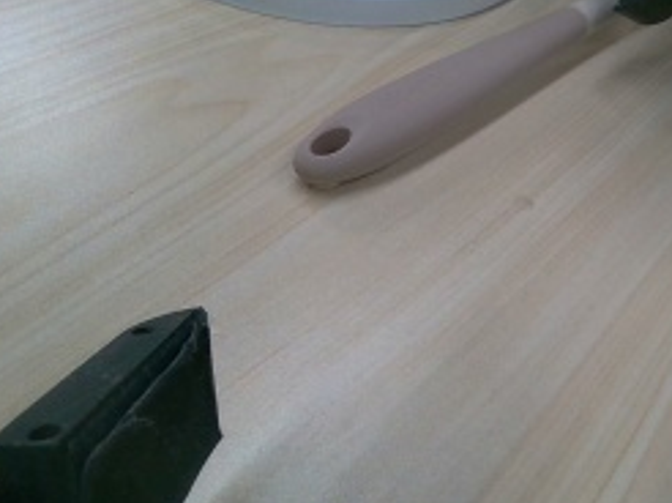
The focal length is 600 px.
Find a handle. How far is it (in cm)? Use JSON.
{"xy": [400, 113], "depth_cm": 18.2}
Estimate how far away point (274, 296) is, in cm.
15.3
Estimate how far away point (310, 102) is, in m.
0.196
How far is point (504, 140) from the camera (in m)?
0.202
